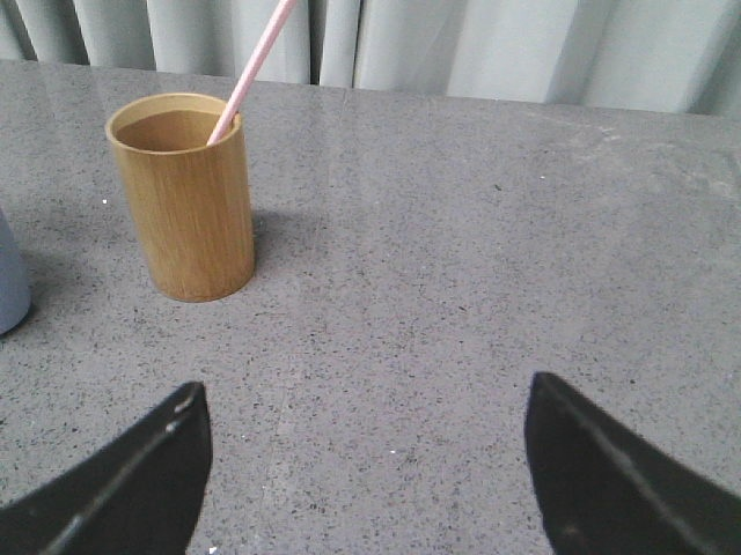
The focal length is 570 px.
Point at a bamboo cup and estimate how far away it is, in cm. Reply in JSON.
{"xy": [186, 185], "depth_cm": 34.8}
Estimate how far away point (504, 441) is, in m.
0.35
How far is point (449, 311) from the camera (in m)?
0.43
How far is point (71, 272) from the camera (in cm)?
43.7
